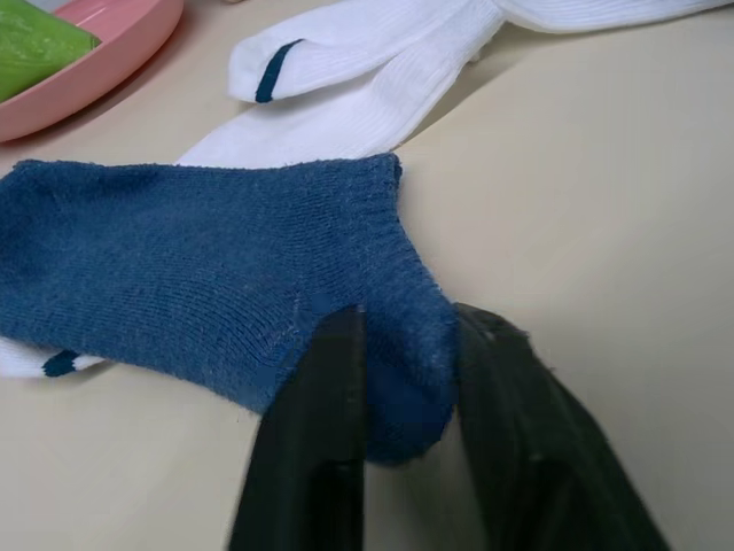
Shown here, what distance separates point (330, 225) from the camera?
12.0 cm

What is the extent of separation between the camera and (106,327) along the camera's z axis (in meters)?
0.12

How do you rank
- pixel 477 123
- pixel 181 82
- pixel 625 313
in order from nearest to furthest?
pixel 625 313
pixel 477 123
pixel 181 82

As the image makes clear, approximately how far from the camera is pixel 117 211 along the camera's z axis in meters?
0.15

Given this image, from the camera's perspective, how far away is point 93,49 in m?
0.23

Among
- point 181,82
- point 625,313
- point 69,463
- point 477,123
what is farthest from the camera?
point 181,82

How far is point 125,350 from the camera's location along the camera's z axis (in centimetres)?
11.9

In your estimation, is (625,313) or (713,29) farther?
(713,29)

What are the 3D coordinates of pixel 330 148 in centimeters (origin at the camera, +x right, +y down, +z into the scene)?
(-1.2, -4.3, 15.7)

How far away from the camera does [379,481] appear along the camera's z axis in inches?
3.44

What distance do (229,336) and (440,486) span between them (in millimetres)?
56

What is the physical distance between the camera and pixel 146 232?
142mm

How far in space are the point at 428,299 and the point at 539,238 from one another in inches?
1.42

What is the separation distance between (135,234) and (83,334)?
0.04m

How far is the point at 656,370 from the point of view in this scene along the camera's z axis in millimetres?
85

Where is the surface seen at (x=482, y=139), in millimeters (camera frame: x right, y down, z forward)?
(37, -42, 141)

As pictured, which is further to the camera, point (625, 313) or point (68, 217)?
point (68, 217)

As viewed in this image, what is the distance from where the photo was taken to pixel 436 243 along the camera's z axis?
12.0 cm

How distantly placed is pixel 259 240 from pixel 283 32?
0.13 meters

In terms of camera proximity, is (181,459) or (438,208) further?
(438,208)

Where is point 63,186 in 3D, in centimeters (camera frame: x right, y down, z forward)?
(-10.2, -3.0, 15.3)

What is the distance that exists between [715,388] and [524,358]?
1.49 inches
